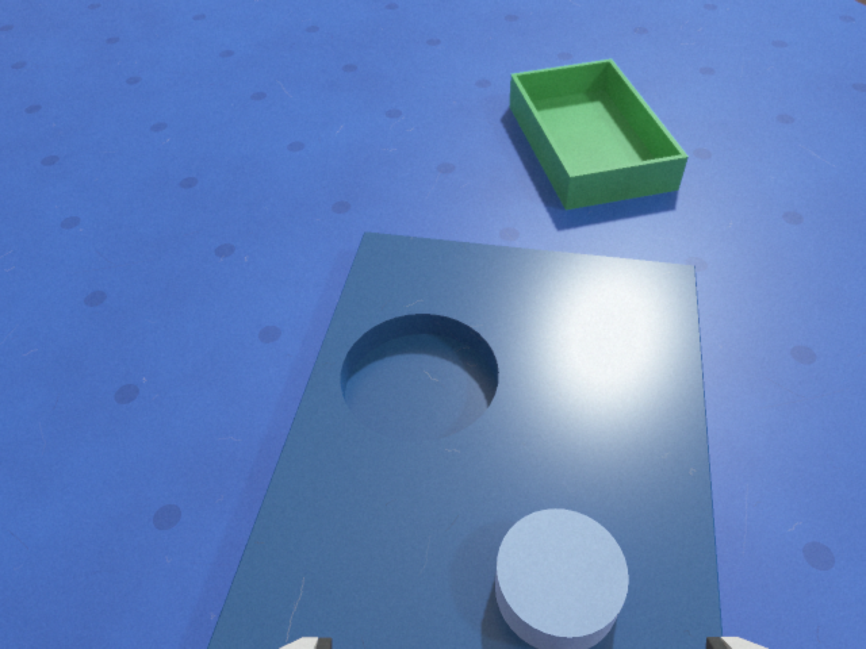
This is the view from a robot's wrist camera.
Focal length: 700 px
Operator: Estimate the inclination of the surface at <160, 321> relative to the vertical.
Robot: approximately 90°
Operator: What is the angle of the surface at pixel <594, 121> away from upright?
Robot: approximately 90°
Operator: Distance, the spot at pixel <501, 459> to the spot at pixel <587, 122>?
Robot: approximately 7.5 inches
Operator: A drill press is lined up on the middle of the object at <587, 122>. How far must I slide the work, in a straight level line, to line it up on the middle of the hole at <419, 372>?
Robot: approximately 6.1 inches
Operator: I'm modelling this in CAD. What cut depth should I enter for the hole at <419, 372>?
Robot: approximately 0.4 inches
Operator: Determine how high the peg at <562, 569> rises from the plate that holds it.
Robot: approximately 0.5 inches
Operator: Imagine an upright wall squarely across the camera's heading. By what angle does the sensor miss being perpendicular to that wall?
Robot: approximately 41°
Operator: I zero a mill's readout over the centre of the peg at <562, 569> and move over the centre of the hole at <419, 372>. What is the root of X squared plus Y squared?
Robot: approximately 3.0 inches
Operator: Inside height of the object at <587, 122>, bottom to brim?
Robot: approximately 0.6 inches
